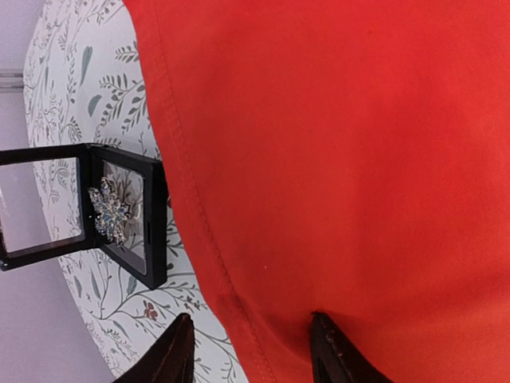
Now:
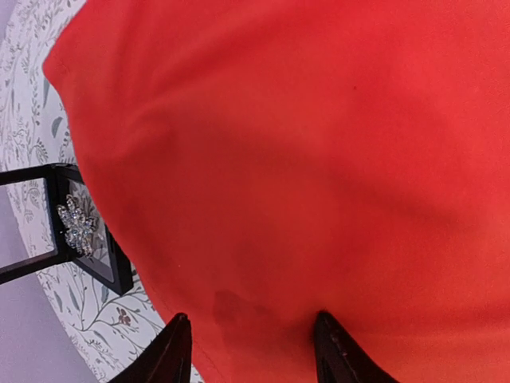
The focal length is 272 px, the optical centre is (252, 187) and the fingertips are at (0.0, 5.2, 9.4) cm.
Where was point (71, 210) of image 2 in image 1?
[105, 194]
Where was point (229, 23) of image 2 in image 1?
out of view
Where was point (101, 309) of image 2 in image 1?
[125, 300]
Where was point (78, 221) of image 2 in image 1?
[112, 206]
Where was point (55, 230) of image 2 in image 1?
[84, 214]
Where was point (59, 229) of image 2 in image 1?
[88, 213]
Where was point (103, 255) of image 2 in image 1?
[136, 245]
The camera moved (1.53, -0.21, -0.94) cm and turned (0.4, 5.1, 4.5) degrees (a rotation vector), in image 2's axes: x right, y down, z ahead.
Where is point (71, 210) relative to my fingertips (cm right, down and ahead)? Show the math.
In image 1: (105, 194)
Lens distortion: too large to triangulate
Depth: about 13.8 cm
Right of the camera: about -10.9 cm
Down from the camera: about 1.4 cm
Offset = (right, down, depth) - fingertips = (-10.9, 1.4, 13.8) - (0.0, 5.2, 9.4) = (-10.9, -3.8, 4.4) cm
Would the fingertips close on that exact spot? no
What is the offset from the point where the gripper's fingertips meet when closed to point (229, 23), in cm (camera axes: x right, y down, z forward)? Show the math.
In image 1: out of view, so can't triangulate
Depth: about 8.4 cm
Right of the camera: about -0.8 cm
Down from the camera: about -5.8 cm
Offset = (right, down, depth) - fingertips = (-0.8, -5.8, 8.4) - (0.0, 5.2, 9.4) = (-0.8, -11.0, -1.0) cm
Would the fingertips close on that exact spot? no
